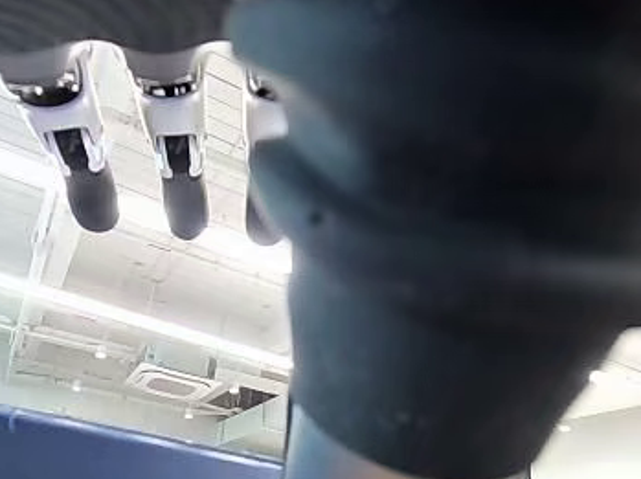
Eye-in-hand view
- the surface at (160, 448) camera depth: 9.6 cm
- camera distance the surface at (125, 463) minus the surface at (461, 397): 3.5 cm
- closer: the surface at (70, 43) or the surface at (594, 8): the surface at (594, 8)
- estimated depth of the surface at (89, 6): 7.9 cm
- measured distance the surface at (221, 8) to the surface at (125, 463): 7.4 cm
- estimated depth of the surface at (221, 8): 8.3 cm
